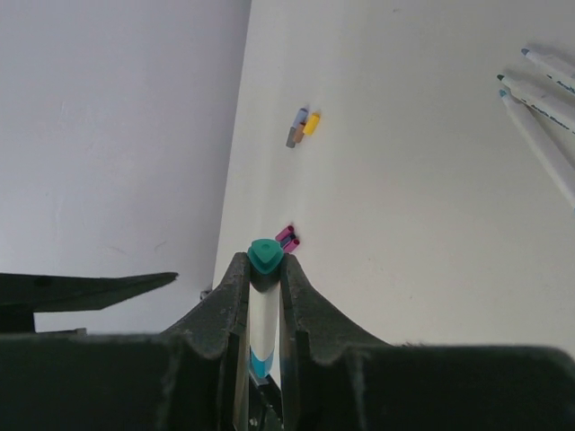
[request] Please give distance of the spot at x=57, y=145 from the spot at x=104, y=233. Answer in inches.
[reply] Approximately 8.0in.
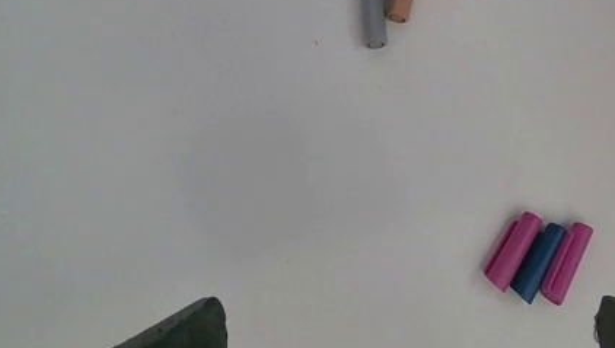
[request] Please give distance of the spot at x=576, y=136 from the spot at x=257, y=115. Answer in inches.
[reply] Approximately 6.7in.
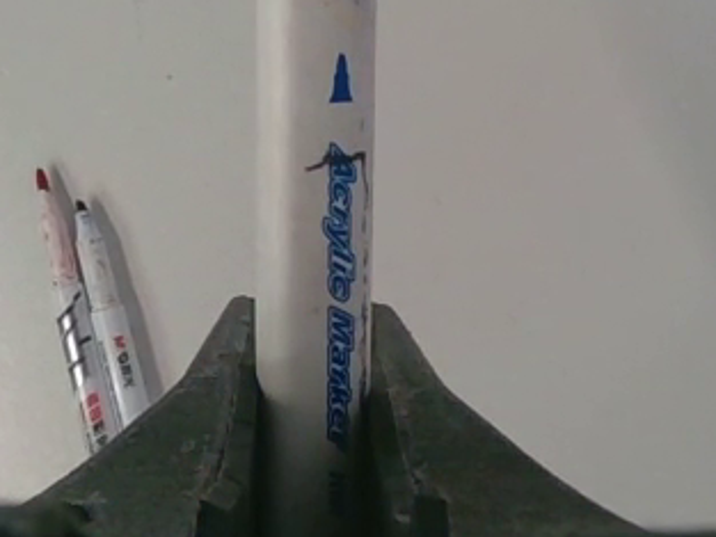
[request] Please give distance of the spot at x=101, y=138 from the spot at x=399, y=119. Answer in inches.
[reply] Approximately 3.5in.
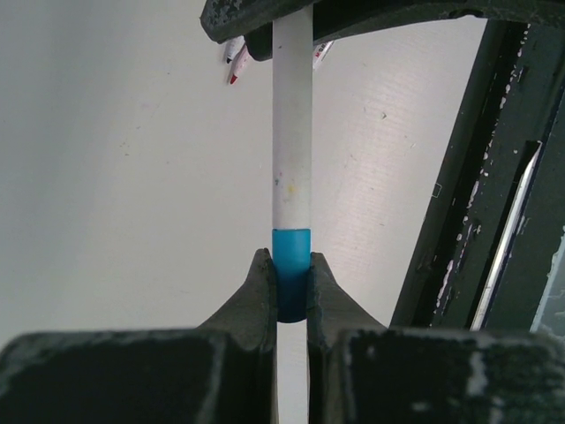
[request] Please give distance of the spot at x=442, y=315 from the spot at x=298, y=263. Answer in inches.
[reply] Approximately 11.9in.
